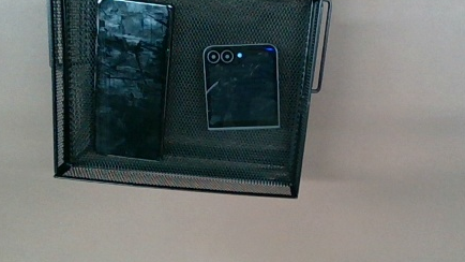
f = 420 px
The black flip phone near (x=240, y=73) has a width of 7.1 centimeters.
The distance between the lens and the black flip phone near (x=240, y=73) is 40.0 centimeters.
